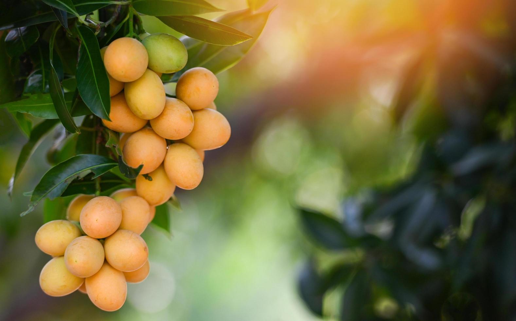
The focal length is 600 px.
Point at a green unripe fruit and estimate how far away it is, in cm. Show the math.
Pixel: (165, 53)
Endpoints: (144, 37), (184, 66)
Apparent size = √((184 - 144)² + (66 - 37)²) = 49 px
Real size ≈ 4.5 cm
Distance from the camera = focal length × real size / apparent size = 600 × 4.5 / 49 = 55.1 cm
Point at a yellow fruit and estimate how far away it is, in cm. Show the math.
Pixel: (146, 95)
Endpoints: (145, 119), (146, 69)
Apparent size = √((146 - 145)² + (119 - 69)²) = 50 px
Real size ≈ 4.4 cm
Distance from the camera = focal length × real size / apparent size = 600 × 4.4 / 50 = 52.8 cm
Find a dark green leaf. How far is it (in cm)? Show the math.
Pixel: (60, 95)
Endpoints: (53, 32), (69, 131)
Apparent size = √((69 - 53)² + (131 - 32)²) = 100 px
Real size ≈ 8.8 cm
Distance from the camera = focal length × real size / apparent size = 600 × 8.8 / 100 = 52.8 cm
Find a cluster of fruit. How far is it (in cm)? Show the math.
Pixel: (163, 114)
Endpoints: (143, 40), (185, 188)
Apparent size = √((185 - 143)² + (188 - 40)²) = 154 px
Real size ≈ 14.4 cm
Distance from the camera = focal length × real size / apparent size = 600 × 14.4 / 154 = 56.1 cm
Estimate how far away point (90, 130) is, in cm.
62.7
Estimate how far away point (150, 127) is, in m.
0.577
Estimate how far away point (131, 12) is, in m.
0.562
